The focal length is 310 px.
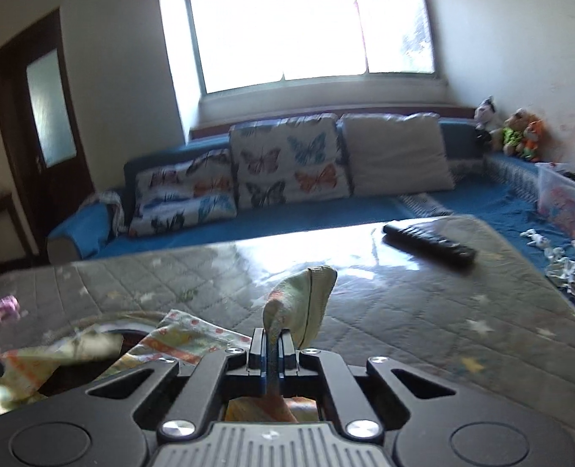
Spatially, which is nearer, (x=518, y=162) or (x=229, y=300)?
(x=229, y=300)

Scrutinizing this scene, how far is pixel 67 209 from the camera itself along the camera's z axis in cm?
220.7

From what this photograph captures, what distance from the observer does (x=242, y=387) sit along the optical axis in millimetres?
85

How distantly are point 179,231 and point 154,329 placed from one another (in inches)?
48.51

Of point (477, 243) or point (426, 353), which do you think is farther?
point (477, 243)

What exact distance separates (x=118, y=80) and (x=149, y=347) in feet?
6.559

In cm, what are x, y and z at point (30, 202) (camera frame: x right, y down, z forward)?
(-218.5, -32.7, 202.2)

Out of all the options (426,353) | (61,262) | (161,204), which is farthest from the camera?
(161,204)

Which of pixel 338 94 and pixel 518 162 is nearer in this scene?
pixel 518 162

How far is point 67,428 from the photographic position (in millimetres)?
42

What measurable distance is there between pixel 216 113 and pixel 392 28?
1.674m

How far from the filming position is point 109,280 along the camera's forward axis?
1.603ft

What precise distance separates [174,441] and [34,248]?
9.876 feet

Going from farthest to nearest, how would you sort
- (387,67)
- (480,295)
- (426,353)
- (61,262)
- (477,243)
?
(387,67) > (61,262) > (477,243) > (480,295) > (426,353)

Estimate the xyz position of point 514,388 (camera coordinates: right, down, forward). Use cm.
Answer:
(21.3, 13.5, 20.6)

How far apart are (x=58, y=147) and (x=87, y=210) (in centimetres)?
124.9

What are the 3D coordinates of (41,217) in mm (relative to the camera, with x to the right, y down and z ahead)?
(-2142, -194, 2130)

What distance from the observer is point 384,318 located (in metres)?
0.331

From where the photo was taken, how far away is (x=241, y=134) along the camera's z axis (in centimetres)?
167.8

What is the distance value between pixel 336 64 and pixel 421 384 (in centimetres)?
270.6

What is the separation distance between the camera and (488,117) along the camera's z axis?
1.617 meters

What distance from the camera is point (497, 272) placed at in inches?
14.51

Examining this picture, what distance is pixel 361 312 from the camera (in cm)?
34.7
